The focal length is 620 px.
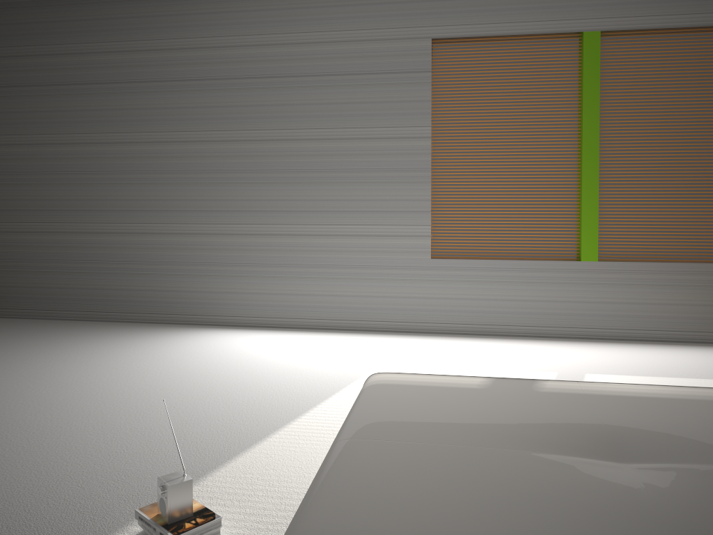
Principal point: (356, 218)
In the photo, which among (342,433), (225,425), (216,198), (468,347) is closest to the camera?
(342,433)

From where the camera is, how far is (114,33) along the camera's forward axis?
5.88m

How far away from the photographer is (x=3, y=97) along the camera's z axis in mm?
6109

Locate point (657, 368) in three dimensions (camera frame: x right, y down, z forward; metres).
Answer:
(2.12, 1.06, 4.34)

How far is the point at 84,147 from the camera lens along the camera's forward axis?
5.98 m

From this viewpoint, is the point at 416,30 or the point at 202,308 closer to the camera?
the point at 416,30

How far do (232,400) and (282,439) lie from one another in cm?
71

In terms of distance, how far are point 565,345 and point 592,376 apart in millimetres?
897

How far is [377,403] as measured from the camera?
2.03 meters

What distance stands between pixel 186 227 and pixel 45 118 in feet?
5.93

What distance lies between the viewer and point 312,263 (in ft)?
18.4

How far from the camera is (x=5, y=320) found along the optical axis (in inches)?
238

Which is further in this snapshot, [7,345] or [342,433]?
[7,345]

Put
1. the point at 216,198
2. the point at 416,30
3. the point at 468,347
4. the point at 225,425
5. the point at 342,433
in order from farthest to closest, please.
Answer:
the point at 216,198 → the point at 416,30 → the point at 468,347 → the point at 225,425 → the point at 342,433

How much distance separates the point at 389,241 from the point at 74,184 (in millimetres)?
3139

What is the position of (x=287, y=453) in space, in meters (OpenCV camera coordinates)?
(-0.33, 1.10, 2.89)

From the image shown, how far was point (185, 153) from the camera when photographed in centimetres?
580

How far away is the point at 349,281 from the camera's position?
5573 millimetres

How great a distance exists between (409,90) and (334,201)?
119 cm

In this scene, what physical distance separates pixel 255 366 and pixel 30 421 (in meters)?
1.50

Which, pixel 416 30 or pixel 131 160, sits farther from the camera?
pixel 131 160

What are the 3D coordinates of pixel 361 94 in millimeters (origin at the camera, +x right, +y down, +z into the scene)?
(40, -1107, 5503)

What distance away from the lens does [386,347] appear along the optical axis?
4.94 m
